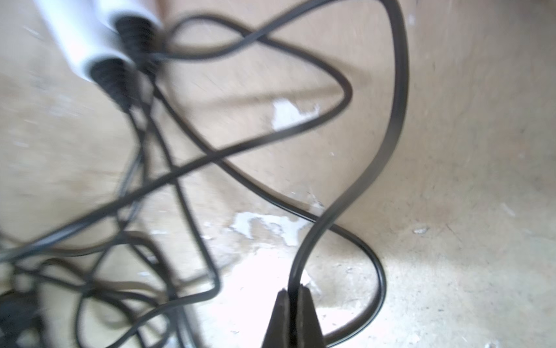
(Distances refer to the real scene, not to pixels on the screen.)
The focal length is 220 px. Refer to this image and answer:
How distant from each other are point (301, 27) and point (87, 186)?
200mm

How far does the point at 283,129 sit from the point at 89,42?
13.1 cm

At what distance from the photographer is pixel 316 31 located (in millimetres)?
137

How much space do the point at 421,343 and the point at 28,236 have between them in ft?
1.043

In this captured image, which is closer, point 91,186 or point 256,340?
point 256,340

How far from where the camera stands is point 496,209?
11.2 cm

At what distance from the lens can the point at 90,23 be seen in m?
0.146

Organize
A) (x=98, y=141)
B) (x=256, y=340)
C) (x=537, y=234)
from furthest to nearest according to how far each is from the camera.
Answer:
1. (x=98, y=141)
2. (x=256, y=340)
3. (x=537, y=234)

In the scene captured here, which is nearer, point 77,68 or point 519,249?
point 519,249

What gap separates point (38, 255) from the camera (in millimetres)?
200

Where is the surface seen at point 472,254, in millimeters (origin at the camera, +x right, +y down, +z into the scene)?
(108, 42, 115)

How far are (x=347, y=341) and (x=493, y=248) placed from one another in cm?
9.8

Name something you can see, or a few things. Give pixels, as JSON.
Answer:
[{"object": "looping cord", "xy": [398, 111]}]

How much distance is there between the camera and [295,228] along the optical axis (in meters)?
0.142

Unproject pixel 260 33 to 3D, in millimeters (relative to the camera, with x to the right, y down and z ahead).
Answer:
(-11, -85, 145)

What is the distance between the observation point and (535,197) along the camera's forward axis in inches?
4.25

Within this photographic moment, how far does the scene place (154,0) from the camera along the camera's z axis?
15.1cm

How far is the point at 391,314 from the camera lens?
12.7cm
